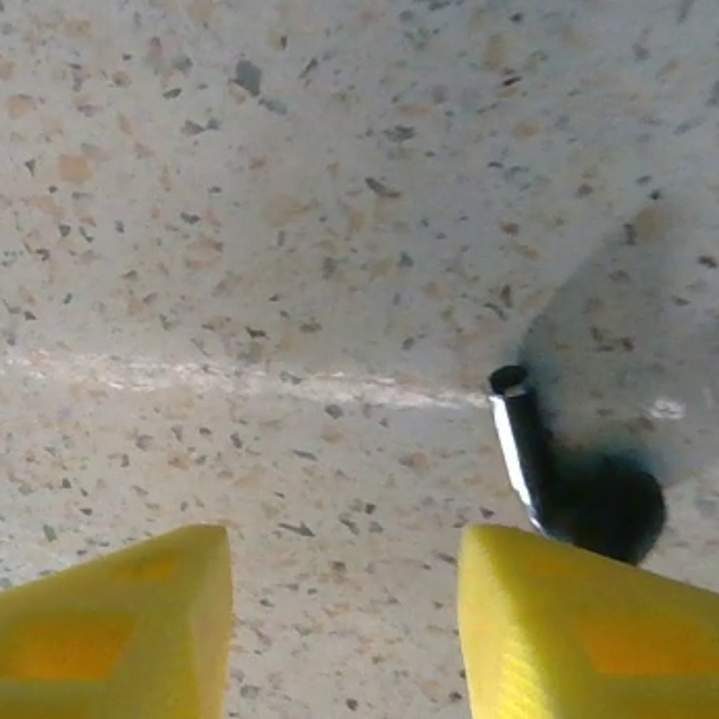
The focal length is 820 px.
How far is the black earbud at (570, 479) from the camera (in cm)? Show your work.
Real span ~ 2.6 cm
Endpoints: (495, 419), (652, 546)
Apparent span = sqrt((652 - 495)**2 + (546 - 419)**2) = 202 px
Depth = focal length * real span / apparent span = 820 * 2.6 / 202 = 10.6 cm
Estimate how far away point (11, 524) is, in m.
0.133
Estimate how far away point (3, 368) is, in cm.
12.1
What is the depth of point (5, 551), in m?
0.136
